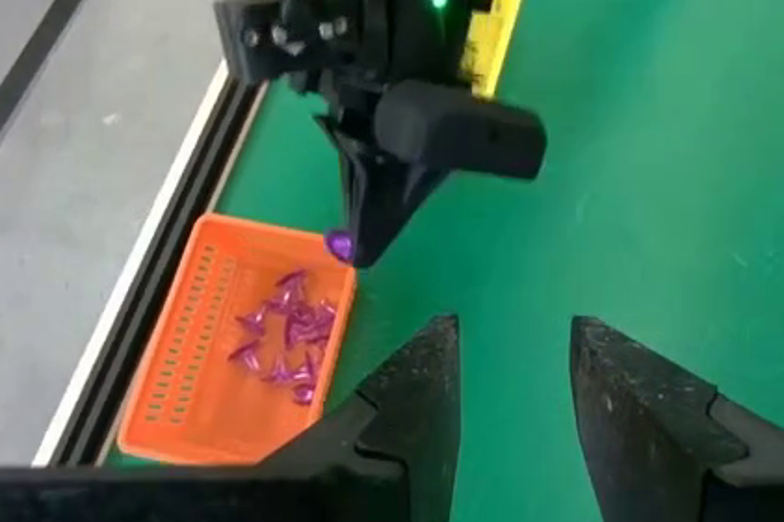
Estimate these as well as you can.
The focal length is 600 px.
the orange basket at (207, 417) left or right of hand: Left.
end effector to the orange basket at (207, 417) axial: 243 millimeters.
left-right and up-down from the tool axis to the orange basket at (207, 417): 184 millimeters left; 198 millimeters down.
